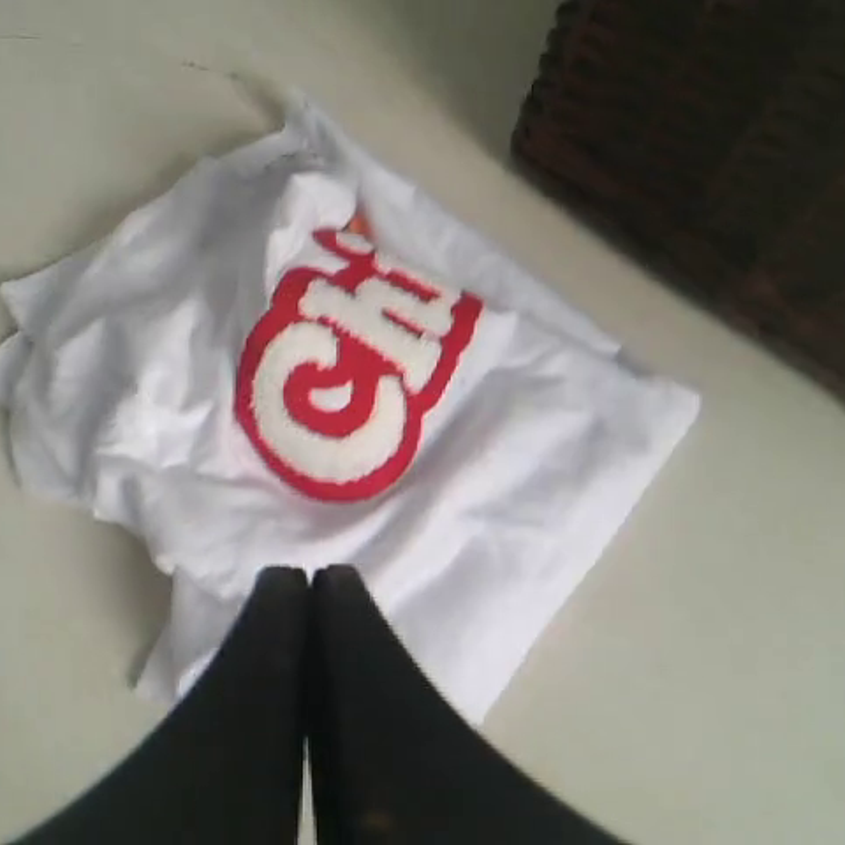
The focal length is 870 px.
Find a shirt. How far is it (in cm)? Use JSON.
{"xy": [152, 405], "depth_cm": 36.7}
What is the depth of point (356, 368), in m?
0.365
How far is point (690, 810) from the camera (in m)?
0.339
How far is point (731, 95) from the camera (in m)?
0.347
